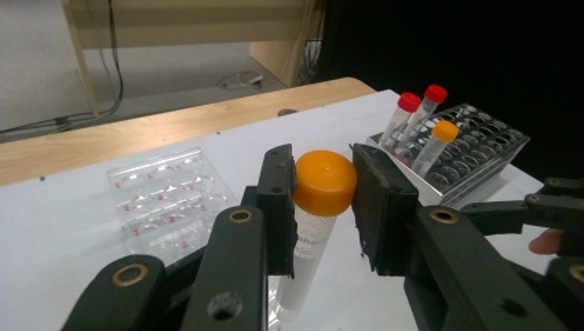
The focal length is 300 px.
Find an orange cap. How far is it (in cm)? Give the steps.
Pixel: (325, 170)
Endpoints: (325, 151), (325, 215)
Size in the image = 215 − 151 = 64 px
Physical size ≈ 2.3 cm
Depth = focal length × physical size ÷ size in the image = 300 × 2.3 ÷ 64 = 10.8 cm
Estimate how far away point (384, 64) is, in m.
1.297
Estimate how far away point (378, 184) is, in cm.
8.2
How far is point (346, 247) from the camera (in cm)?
31.2
